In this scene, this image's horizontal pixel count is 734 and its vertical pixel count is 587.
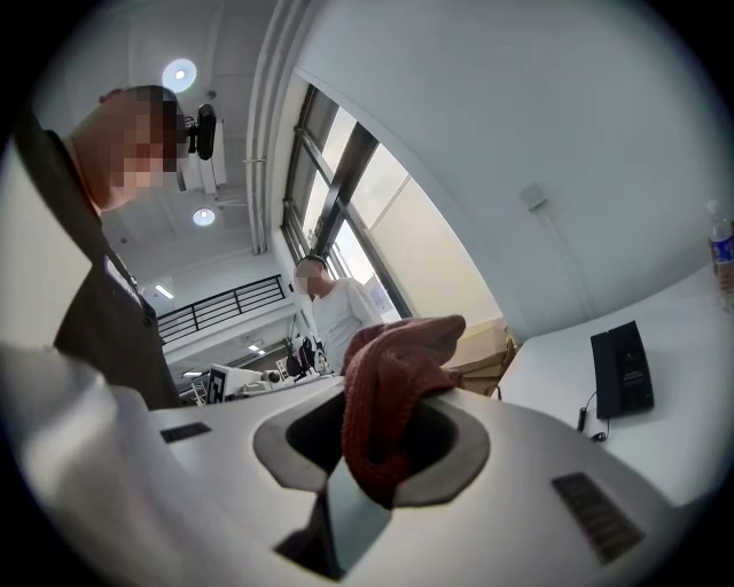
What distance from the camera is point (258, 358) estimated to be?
443.8 cm

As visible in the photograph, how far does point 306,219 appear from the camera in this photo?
2927mm

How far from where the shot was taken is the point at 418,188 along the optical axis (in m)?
1.146

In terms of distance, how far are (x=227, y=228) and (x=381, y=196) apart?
4.721 meters

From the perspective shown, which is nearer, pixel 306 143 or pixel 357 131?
pixel 357 131

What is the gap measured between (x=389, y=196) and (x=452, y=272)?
0.839 metres

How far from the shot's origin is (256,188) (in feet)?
9.718

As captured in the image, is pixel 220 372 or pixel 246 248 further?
pixel 246 248

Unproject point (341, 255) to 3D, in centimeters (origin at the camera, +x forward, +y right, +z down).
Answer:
(222.6, -37.6, -49.3)

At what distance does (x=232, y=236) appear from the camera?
155.35 inches

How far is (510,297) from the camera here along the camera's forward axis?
24.56 inches

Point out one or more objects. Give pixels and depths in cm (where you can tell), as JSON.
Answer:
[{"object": "phone", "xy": [619, 370]}, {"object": "cloth", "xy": [396, 391], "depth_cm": 8.1}]

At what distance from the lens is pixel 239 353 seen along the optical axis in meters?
4.249

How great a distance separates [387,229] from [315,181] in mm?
1684

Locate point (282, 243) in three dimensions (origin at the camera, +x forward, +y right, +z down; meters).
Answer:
(3.851, -2.108, -1.186)

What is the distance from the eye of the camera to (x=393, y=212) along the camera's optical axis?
1.397m

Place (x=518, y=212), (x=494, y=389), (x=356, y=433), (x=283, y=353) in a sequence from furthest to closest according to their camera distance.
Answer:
(x=283, y=353) → (x=518, y=212) → (x=494, y=389) → (x=356, y=433)

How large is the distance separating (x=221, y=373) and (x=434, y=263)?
1332 millimetres
